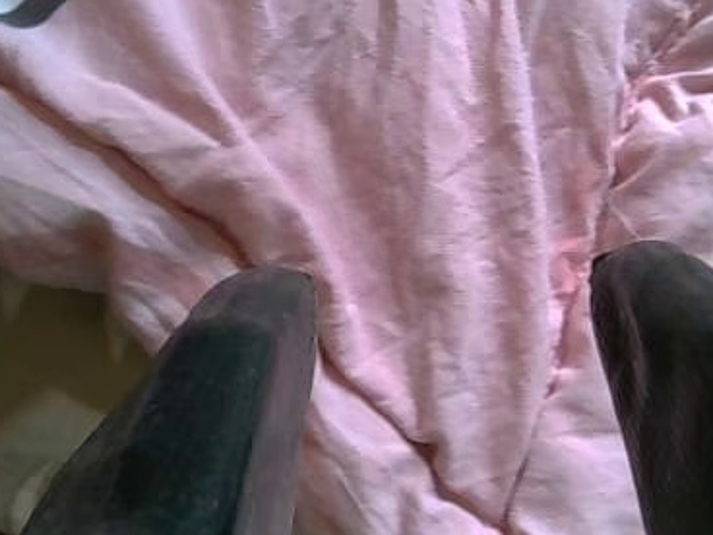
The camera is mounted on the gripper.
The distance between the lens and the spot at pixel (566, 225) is 22.1 centimeters.
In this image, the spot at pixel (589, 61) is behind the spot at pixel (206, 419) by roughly 15.8 centimeters.
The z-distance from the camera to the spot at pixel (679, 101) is 22.4 centimeters.
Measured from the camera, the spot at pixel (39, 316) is 25.2 centimeters away.
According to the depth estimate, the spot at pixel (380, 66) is 21.9 centimeters from the camera.
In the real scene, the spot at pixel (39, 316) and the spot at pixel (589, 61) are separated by 18.5 centimeters, point to point.
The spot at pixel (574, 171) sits 22.2 centimeters from the camera.
